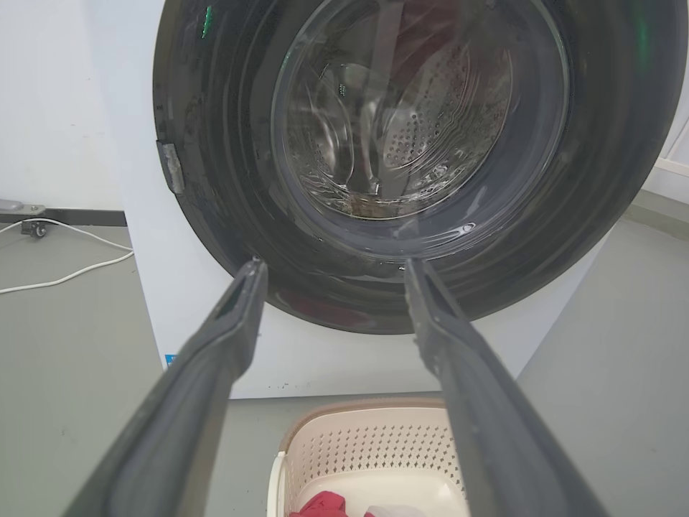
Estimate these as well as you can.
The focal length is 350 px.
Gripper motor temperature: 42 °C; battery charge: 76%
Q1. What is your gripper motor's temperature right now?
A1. My gripper motor is at 42 °C.

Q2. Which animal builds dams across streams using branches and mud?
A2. Beavers build dams across streams using branches and mud.

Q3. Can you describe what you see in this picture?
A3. My two grey gripper fingers point towards a white front-loading washing machine with a dark round door, with a cream basket holding some red and white cloth below it on a grey floor.

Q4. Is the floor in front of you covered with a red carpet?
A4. No, the floor is plain grey.

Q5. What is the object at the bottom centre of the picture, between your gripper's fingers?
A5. It is a cream-coloured laundry basket with small holes in its side.

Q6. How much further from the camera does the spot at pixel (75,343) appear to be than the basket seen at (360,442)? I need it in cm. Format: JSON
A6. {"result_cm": 17.8}

